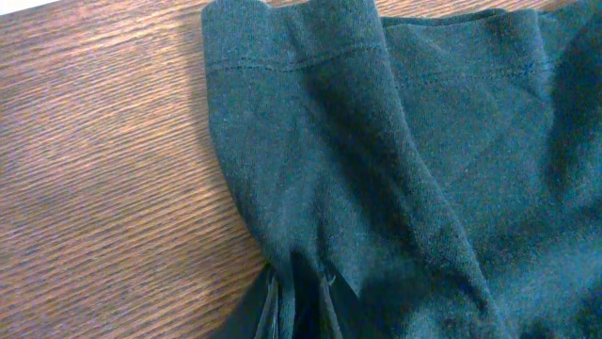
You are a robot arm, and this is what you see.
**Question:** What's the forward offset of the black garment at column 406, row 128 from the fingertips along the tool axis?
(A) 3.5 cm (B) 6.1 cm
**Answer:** A

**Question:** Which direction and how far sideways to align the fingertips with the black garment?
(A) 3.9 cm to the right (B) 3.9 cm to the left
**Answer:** A

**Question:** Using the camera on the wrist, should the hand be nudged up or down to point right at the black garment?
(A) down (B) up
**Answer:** B

